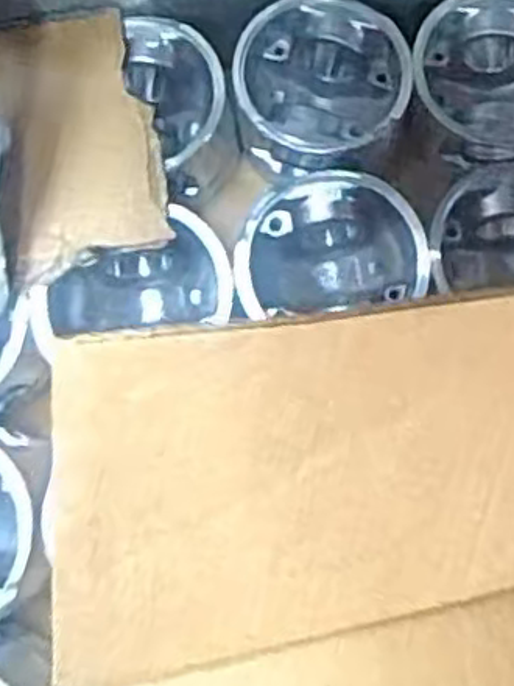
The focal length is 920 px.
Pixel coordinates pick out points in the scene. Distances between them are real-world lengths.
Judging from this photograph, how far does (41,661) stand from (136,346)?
0.414 metres

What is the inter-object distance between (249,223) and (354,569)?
0.721 feet

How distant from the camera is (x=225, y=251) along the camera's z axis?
1.810ft

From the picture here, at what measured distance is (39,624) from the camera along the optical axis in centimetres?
66.0

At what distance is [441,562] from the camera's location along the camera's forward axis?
0.433 meters

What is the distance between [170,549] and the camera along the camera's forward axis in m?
0.373

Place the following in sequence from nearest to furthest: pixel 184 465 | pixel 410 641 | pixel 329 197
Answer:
pixel 184 465 → pixel 410 641 → pixel 329 197

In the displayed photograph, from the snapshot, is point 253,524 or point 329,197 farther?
point 329,197

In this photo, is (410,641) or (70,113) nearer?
(410,641)

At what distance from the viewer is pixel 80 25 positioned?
57.7cm

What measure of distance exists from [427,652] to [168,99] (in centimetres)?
37.0

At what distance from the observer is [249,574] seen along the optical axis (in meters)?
0.397

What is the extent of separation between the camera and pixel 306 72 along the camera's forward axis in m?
0.619

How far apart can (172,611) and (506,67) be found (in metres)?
0.417

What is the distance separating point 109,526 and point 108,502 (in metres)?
0.012

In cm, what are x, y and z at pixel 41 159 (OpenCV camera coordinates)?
(-13.0, -11.2, 56.5)

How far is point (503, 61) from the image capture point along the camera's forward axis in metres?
0.610

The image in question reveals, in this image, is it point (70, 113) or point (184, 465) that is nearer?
point (184, 465)

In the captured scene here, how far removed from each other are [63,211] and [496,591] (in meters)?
0.317

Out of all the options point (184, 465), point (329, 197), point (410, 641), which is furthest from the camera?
point (329, 197)

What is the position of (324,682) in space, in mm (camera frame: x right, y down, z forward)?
(33, 147, 456)

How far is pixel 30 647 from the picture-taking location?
65.5cm

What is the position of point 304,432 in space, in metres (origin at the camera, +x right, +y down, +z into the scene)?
(0.018, 0.031, 0.351)
